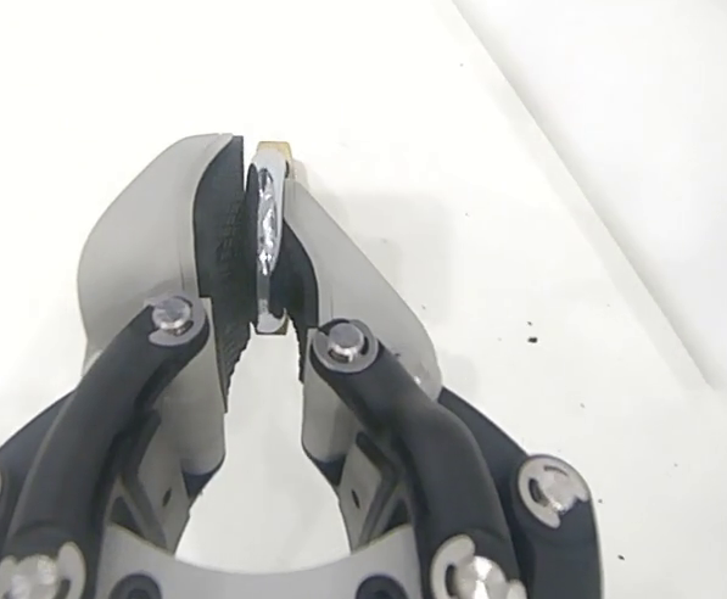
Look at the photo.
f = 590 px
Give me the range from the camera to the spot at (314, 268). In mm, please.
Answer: 97 millimeters or so.
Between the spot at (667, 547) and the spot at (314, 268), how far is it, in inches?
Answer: The distance is about 5.9 inches.
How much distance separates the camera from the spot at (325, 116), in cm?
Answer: Roughly 16.0 centimeters.
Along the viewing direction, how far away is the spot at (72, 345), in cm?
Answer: Approximately 16.1 centimeters.
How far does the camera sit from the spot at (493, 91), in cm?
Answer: It's 16.4 centimeters away.
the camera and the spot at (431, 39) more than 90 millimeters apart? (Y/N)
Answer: Y
